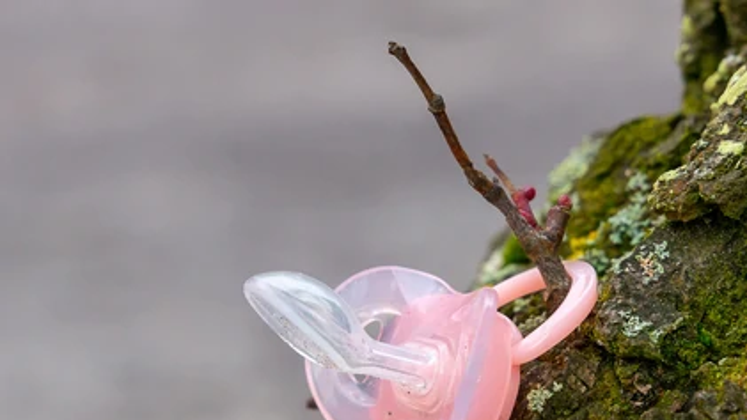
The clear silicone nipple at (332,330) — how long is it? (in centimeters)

Best guess, 3.5 centimetres.

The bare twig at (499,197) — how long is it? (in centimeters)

Best guess, 5.5 centimetres.

